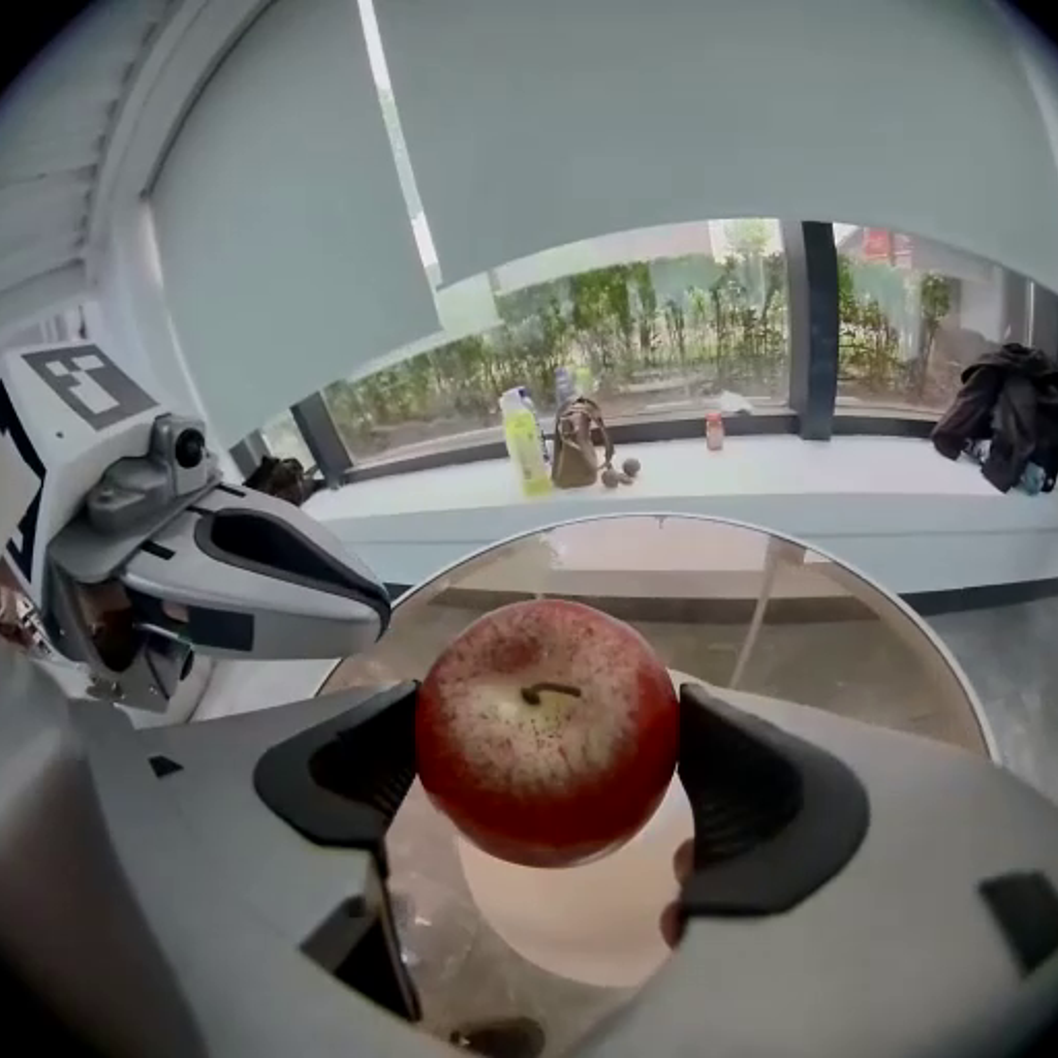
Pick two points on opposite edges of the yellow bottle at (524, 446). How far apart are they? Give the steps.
Actual size ≈ 24.4 cm
Edge pixels: (512, 390), (535, 495)
Size in the image = √((535 - 512)² + (495 - 390)²) = 107 px
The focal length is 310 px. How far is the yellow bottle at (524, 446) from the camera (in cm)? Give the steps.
Distance = focal length · actual size / size in the image = 310 · 24.4 / 107 = 70.7 cm
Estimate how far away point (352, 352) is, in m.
0.835
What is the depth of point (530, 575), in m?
0.420
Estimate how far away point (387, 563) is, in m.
1.048
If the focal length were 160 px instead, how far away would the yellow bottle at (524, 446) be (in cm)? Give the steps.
Distance = focal length · actual size / size in the image = 160 · 24.4 / 107 = 36.5 cm
